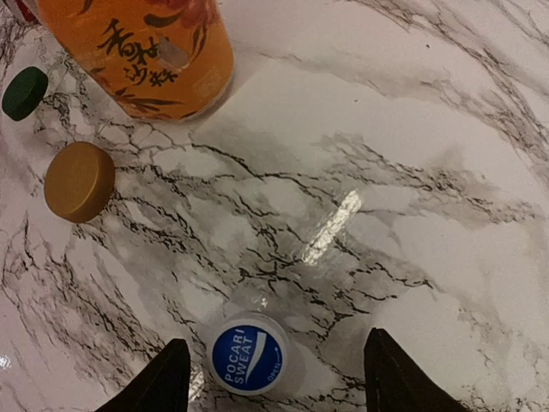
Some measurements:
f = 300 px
depth at the surface at (500, 137):
12.2 centimeters
closer: the surface at (33, 208) or the blue-white cap seen at (249, 365):
The blue-white cap seen at (249, 365)
the surface at (262, 124) depth:
13.2 centimeters
